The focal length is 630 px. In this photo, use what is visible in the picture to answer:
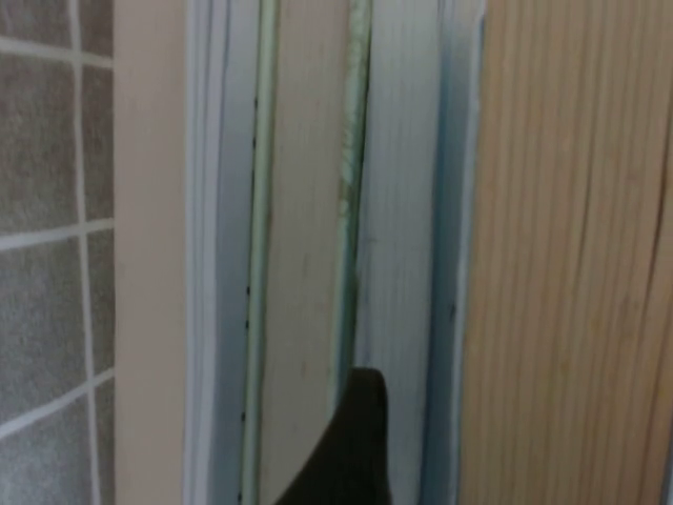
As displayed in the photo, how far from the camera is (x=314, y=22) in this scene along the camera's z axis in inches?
5.41

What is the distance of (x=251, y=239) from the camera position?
0.14 metres

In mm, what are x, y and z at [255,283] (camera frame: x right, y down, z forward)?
(-17, 5, 143)

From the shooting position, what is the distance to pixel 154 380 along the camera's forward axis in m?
0.17

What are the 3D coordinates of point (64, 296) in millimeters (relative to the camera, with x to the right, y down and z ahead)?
(-63, 8, 151)

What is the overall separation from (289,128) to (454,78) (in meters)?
0.04

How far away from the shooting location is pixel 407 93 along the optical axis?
0.449 feet

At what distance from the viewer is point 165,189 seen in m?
0.16

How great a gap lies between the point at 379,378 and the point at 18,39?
0.332ft

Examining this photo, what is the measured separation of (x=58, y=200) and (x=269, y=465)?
0.257ft

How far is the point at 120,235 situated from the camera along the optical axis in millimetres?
166

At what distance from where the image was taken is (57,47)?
0.14 meters

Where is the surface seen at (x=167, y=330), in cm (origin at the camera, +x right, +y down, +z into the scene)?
(-4.3, 1.8, 16.5)

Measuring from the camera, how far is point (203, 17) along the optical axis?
128 mm

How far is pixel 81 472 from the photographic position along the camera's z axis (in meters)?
0.16

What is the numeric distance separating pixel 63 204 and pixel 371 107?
74mm

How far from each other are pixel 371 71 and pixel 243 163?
34mm

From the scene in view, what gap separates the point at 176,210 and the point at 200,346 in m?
0.04
